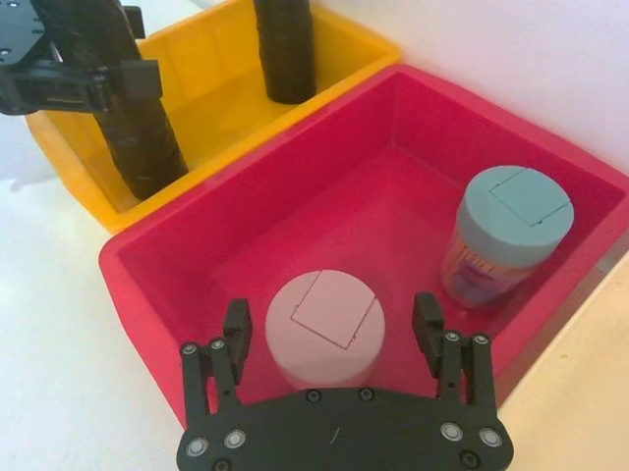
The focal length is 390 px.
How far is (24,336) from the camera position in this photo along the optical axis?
261mm

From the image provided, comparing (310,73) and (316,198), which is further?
(310,73)

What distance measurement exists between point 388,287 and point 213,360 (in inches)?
5.66

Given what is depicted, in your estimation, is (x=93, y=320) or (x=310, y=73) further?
(x=310, y=73)

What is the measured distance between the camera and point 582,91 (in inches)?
8.58

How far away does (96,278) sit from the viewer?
0.904 feet

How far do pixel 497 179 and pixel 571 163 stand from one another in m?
0.061

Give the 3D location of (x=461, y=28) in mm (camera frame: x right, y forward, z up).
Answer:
(96, 253, 137)

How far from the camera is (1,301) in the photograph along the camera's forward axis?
0.275 metres

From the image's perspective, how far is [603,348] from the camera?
22.1cm

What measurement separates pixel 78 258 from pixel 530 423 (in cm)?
31.5

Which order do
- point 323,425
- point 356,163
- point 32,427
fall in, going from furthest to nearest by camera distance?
point 356,163, point 32,427, point 323,425

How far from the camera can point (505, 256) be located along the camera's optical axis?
0.180m

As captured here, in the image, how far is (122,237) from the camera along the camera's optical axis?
0.206 metres

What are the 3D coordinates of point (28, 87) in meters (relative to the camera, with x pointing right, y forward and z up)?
(-0.133, 0.177, 0.068)

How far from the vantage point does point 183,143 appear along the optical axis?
13.68 inches

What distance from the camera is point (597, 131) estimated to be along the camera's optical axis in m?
0.224

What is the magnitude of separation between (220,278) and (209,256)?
0.019 meters

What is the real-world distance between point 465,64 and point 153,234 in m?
0.233

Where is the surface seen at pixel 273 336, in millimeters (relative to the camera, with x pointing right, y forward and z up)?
(-17, 156, -41)

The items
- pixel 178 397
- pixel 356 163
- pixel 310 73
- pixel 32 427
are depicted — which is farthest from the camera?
pixel 310 73

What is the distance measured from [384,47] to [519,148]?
0.428ft

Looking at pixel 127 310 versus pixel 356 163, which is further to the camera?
pixel 356 163
